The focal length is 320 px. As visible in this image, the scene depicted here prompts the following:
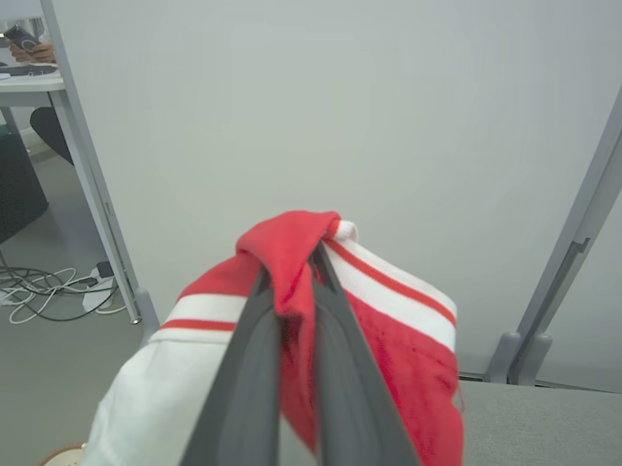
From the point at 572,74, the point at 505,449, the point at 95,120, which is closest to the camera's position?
the point at 505,449

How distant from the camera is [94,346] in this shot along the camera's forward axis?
101.8 centimetres

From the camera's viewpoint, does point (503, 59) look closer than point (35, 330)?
Yes

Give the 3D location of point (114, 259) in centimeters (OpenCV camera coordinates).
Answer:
(-59.7, 8.2, 94.0)

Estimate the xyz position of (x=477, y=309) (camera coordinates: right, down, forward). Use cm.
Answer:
(37.1, 17.1, 71.6)

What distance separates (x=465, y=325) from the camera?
0.743 meters

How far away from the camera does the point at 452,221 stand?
0.619 meters

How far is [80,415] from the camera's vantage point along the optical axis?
2.734ft

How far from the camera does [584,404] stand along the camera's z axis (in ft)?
1.569

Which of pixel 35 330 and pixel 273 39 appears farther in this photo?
pixel 35 330

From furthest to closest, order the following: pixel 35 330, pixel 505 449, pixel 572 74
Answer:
1. pixel 35 330
2. pixel 572 74
3. pixel 505 449

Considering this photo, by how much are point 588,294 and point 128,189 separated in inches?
40.26

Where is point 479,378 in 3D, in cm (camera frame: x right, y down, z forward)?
(43.3, 37.7, 82.3)

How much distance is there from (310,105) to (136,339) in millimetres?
947

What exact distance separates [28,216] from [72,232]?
305 millimetres

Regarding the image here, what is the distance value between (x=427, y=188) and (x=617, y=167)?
0.312m

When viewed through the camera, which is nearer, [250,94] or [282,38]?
[282,38]

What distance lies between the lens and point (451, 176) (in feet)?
1.892

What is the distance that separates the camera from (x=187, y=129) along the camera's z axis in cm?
61.6

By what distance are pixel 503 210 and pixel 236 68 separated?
55.2 centimetres

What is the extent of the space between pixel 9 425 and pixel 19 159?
1388 millimetres

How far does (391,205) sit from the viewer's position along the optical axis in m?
0.626

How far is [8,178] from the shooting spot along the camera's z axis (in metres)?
1.501
